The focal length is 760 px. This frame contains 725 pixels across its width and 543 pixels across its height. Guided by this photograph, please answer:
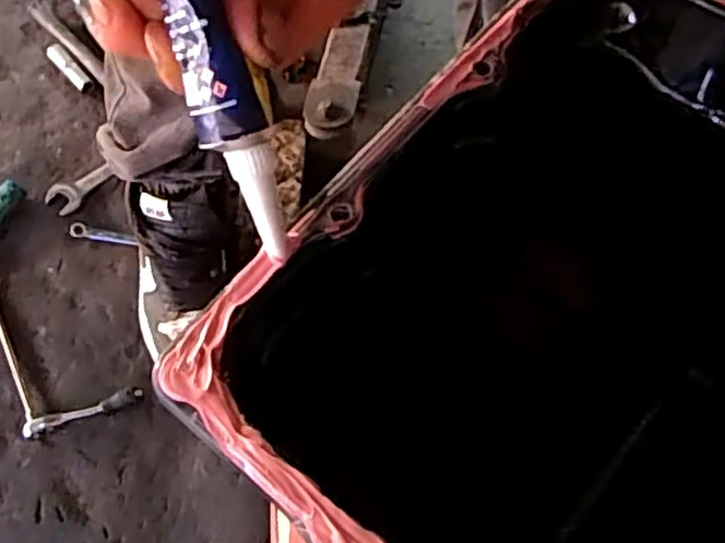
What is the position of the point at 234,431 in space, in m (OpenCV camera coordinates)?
(-0.038, 0.047, 0.218)

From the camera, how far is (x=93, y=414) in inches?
30.45

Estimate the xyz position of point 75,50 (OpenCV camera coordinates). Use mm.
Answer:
(-380, -294, 970)

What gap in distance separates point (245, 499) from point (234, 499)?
0.011 m

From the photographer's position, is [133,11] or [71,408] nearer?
[133,11]

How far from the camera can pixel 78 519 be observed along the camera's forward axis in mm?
740

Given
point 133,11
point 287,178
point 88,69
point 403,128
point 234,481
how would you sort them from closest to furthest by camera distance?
1. point 133,11
2. point 403,128
3. point 234,481
4. point 287,178
5. point 88,69

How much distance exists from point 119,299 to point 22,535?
27.2 cm

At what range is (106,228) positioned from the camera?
0.875 meters

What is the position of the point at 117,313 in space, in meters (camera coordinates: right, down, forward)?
(-0.279, 0.048, 0.833)

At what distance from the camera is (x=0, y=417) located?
0.773 metres

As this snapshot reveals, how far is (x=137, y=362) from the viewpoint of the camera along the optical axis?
808 millimetres

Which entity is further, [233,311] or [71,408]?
[71,408]

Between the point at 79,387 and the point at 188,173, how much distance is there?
0.267m

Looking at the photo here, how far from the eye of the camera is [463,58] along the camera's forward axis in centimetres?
28.8

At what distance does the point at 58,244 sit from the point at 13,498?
294 mm

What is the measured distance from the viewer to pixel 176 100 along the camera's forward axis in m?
0.639

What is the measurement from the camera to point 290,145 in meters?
0.887

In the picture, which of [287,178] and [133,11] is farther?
[287,178]

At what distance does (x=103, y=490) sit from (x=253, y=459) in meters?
0.614

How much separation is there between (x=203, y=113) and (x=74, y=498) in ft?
2.123

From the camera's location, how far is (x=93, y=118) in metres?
0.938

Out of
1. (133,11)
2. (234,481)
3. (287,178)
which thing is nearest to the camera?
(133,11)
